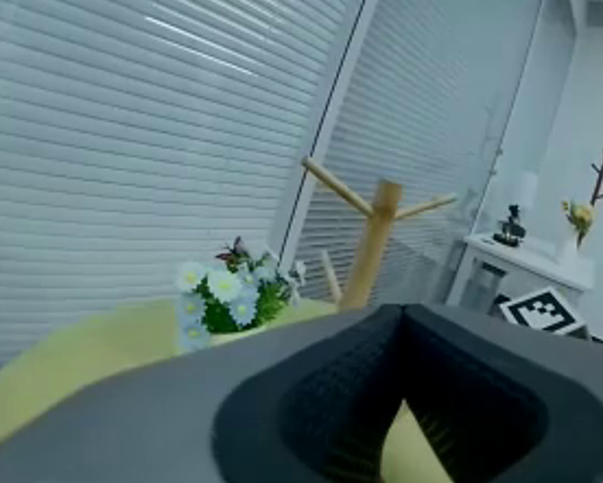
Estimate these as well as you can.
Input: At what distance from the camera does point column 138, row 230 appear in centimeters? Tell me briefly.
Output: About 55.8 cm.
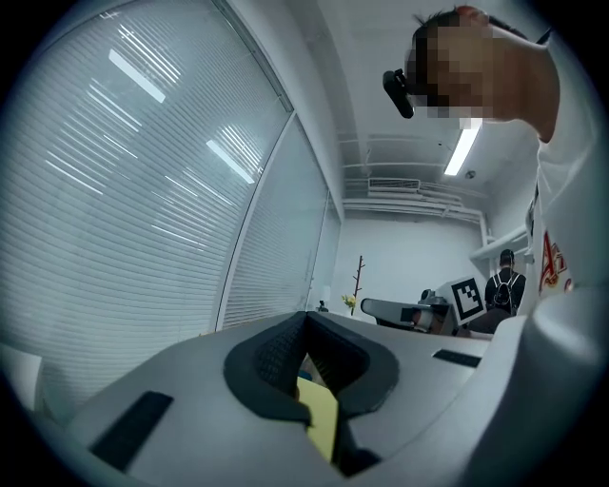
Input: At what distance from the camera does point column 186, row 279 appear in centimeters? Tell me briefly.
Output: About 44.8 cm.
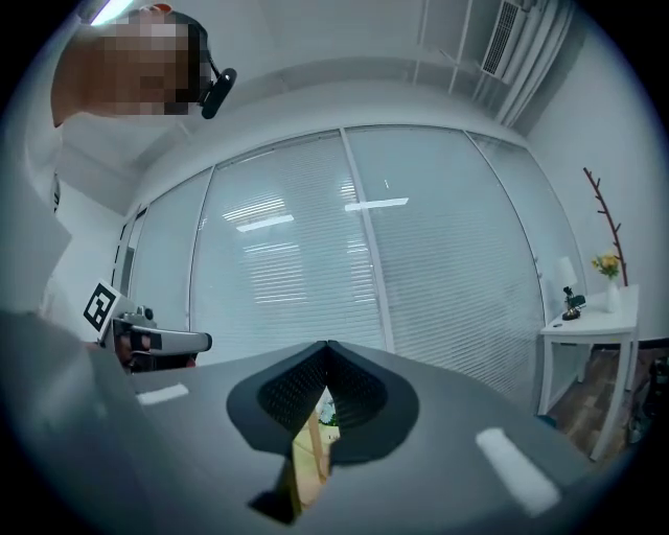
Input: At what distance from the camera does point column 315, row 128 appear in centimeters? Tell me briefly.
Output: About 97.9 cm.
